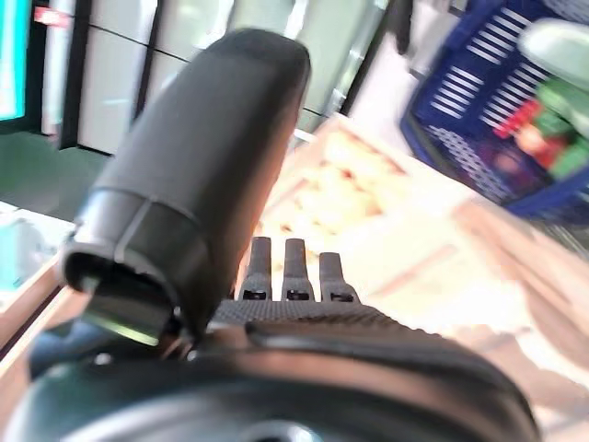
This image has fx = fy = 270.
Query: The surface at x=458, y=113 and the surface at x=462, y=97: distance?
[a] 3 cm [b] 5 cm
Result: a
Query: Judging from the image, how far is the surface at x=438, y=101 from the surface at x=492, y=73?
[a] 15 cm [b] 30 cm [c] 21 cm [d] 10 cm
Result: d
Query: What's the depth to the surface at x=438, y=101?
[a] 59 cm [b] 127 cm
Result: a
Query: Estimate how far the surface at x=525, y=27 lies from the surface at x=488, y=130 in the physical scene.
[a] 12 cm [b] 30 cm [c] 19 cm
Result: c
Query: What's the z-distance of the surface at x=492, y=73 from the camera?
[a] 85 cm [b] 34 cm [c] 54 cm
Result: c
